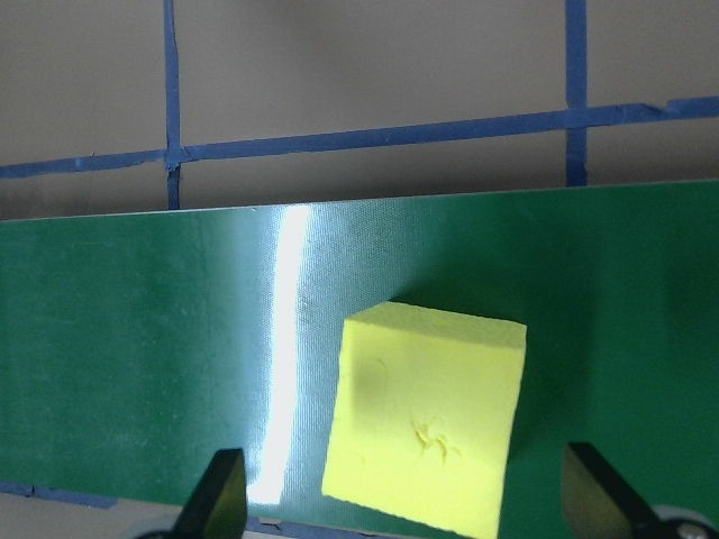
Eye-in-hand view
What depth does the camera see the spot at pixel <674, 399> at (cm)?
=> 19.9 cm.
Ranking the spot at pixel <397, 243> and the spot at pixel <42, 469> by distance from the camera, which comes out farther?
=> The spot at pixel <42, 469>.
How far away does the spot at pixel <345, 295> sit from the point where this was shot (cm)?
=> 23.2 cm.
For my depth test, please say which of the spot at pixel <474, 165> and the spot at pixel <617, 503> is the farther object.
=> The spot at pixel <474, 165>.
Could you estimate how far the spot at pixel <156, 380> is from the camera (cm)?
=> 26.5 cm.
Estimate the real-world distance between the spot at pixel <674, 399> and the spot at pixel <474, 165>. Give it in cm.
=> 14.4 cm.
